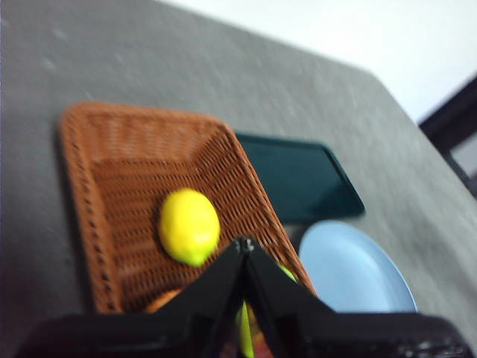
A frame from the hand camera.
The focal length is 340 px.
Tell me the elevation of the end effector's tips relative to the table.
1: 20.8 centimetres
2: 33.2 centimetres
1
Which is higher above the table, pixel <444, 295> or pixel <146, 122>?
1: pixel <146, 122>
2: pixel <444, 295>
1
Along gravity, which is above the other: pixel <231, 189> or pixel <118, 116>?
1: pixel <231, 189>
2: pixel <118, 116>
2
